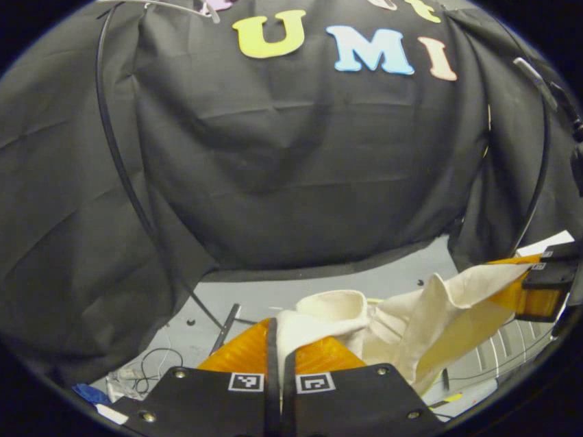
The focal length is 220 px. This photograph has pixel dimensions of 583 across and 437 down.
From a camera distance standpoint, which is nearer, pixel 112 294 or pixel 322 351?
pixel 322 351

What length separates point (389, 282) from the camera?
0.980 metres

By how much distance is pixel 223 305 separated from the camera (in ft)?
3.126

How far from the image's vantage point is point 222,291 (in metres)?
1.016

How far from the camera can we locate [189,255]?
971 millimetres

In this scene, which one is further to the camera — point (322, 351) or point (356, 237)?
point (356, 237)

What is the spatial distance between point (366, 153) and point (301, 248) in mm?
563

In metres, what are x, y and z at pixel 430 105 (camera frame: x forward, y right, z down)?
(0.619, 0.555, -0.490)

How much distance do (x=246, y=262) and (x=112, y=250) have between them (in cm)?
65.1

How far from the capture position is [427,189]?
0.845 metres

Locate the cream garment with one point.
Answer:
(423,318)

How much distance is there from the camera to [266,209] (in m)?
0.881

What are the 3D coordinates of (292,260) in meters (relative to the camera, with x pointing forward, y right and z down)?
(1.067, 0.005, 0.237)

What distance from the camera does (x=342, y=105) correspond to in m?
0.657

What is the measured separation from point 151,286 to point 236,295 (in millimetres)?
412

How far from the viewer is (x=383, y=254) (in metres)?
1.081

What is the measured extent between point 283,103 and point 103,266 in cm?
92.8

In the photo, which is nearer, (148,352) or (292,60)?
(292,60)
